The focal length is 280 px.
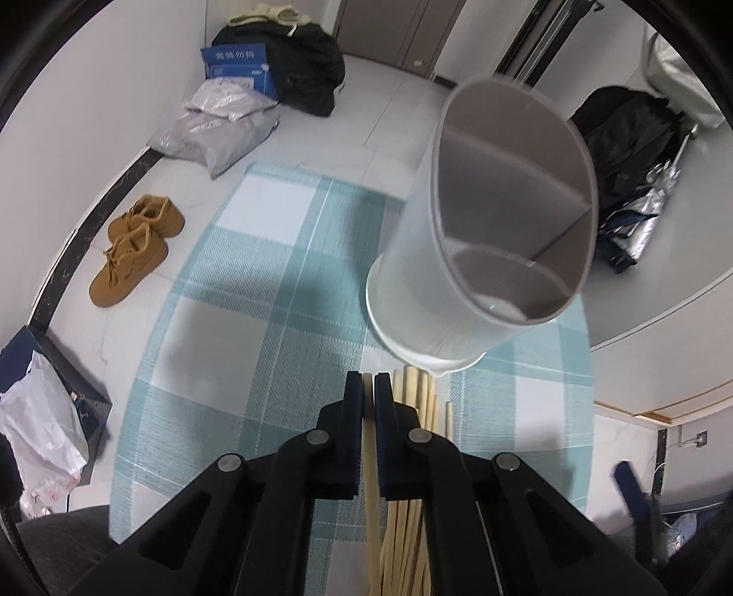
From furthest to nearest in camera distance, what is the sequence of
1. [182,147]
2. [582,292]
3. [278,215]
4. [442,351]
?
[182,147], [582,292], [278,215], [442,351]

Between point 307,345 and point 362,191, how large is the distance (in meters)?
0.17

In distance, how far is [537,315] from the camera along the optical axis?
13.2 centimetres

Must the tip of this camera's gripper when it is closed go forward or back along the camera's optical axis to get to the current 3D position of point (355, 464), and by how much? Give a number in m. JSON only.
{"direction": "back", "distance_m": 0.060}

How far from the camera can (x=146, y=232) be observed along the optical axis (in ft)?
1.65

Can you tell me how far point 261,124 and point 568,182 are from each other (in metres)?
1.00

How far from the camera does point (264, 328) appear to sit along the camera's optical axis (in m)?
0.19

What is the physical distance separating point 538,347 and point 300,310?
0.770ft

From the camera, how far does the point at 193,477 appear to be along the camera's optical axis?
133mm

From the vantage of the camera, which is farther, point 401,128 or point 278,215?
point 401,128

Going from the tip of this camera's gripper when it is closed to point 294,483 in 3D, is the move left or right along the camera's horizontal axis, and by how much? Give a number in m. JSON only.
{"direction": "left", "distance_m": 0.017}

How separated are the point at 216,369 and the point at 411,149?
118.2 centimetres

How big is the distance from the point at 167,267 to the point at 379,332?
657 millimetres

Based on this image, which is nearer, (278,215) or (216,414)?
(216,414)

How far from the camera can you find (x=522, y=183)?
0.409 ft

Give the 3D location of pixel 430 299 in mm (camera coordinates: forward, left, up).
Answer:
(145, -33, 7)

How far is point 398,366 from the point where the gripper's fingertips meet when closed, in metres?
0.08

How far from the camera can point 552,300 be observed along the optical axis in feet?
0.43

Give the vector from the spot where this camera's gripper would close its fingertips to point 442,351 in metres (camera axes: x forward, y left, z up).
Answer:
(0.052, -0.051, 0.008)

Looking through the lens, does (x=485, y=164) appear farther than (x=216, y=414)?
No

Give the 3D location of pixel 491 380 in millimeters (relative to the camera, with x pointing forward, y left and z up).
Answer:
(223, -108, -59)

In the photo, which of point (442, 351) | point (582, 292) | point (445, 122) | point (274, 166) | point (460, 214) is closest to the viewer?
point (445, 122)

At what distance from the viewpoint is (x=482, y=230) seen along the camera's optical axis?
151 mm

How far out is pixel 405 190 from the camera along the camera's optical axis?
36.00 inches

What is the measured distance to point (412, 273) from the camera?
0.15m

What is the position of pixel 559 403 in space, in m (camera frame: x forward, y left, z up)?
(0.232, -0.200, -0.094)

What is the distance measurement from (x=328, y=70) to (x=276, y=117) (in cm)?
28.6
